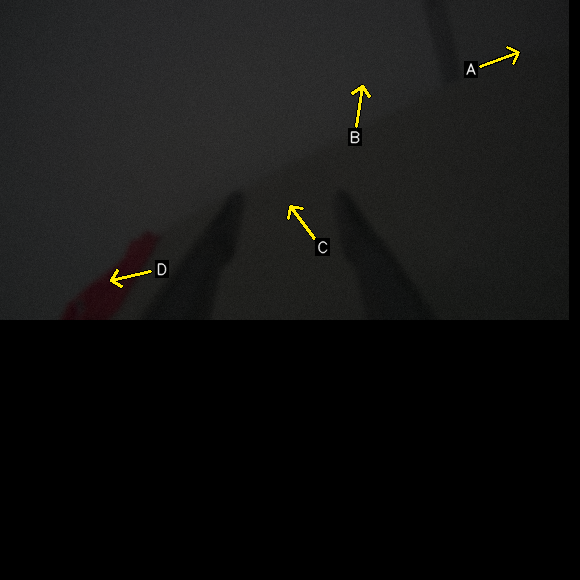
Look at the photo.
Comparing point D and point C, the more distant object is point D.
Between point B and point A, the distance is 41.5 cm.
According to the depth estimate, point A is 53.0 cm from the camera.
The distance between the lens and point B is 54.1 cm.
